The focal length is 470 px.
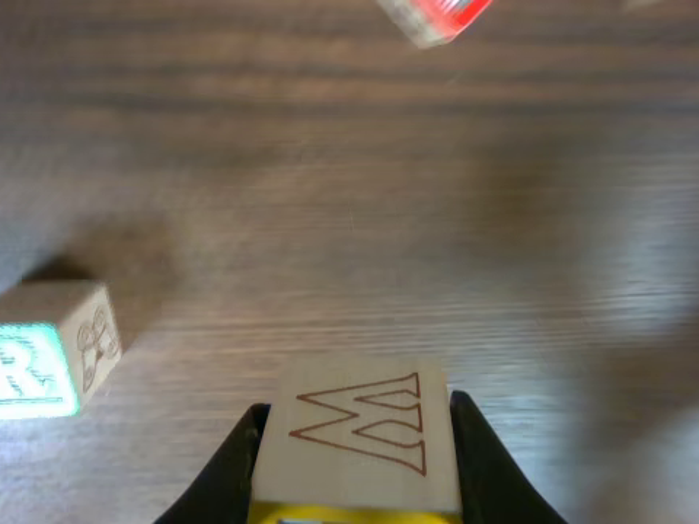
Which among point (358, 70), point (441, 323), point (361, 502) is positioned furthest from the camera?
point (441, 323)

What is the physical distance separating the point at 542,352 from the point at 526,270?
0.112 feet

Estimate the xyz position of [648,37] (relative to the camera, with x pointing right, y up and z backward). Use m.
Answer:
(0.087, 0.065, -0.136)

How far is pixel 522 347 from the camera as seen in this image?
170 millimetres

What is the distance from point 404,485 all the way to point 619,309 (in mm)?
133

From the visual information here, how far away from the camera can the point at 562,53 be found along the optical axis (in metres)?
0.14

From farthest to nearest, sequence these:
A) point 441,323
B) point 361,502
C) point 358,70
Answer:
point 441,323
point 358,70
point 361,502

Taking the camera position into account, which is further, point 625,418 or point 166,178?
point 625,418

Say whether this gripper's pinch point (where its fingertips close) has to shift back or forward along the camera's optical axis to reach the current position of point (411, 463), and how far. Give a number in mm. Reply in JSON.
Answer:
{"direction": "back", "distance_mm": 25}

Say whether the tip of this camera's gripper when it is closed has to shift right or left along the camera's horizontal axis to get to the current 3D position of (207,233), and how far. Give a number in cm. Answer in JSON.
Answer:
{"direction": "left", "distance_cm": 4.4}

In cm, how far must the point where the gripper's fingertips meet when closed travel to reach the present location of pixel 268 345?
7.6

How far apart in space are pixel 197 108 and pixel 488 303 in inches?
4.44

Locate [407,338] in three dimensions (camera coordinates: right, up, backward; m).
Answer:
(0.020, -0.027, -0.167)

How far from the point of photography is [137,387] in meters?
0.17

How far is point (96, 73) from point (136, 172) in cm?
2.9

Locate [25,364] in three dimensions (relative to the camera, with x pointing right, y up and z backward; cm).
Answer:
(-9.0, -2.9, -13.0)

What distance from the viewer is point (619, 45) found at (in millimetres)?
137

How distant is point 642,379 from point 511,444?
0.181 feet

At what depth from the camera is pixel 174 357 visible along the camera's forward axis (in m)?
0.17

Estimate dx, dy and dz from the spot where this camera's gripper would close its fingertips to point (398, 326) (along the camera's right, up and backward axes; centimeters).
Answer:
(1.8, 1.1, -7.0)

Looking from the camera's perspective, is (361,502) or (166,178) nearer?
(361,502)

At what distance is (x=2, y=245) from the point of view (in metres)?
0.15

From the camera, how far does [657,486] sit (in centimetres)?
19.7

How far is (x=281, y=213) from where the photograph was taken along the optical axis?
149mm

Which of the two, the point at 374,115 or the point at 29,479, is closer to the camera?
the point at 374,115

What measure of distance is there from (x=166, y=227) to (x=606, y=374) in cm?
16.5

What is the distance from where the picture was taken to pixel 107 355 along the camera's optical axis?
15.4 cm
